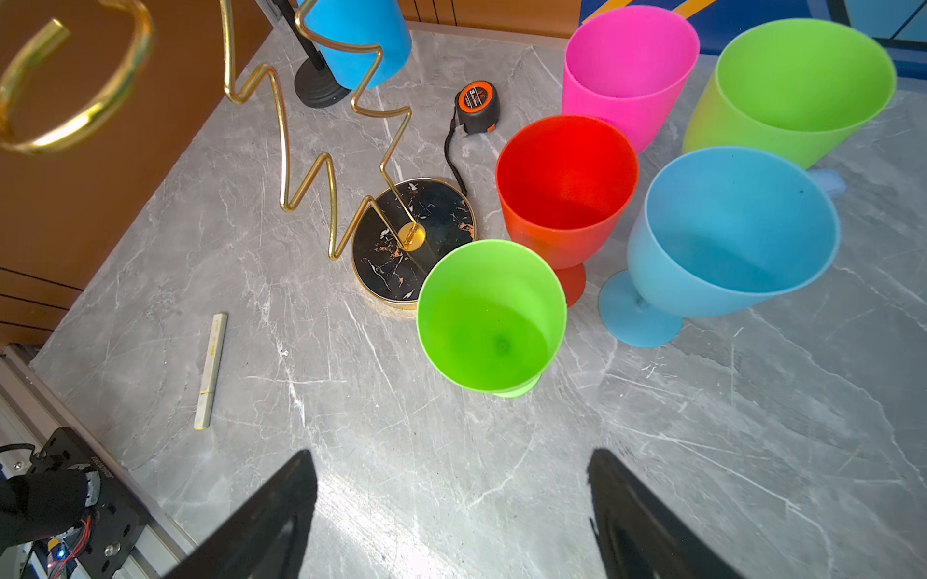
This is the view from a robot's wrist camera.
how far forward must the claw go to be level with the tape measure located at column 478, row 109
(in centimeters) Counting only the direction the gripper points, the tape measure located at column 478, row 109 is ahead of the jaw tips by 38.9 cm.
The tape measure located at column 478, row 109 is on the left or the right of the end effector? To bring the tool in line with the tape measure located at column 478, row 109, nudge it right.
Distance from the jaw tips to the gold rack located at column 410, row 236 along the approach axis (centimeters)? The forward offset of the gold rack located at column 410, row 236 from the gripper's fingertips along the gripper's axis is 30.0 cm.
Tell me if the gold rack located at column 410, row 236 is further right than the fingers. No.
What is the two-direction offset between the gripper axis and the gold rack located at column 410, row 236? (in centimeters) In the tool frame, pointing the fingers straight at the gold rack located at column 410, row 236 calls for a shift of 5.3 cm to the left and 3.6 cm down.
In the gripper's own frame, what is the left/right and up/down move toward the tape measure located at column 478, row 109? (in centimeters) Aligning the claw with the tape measure located at column 478, row 109 in gripper coordinates takes 2.7 cm to the right and 8.7 cm up.
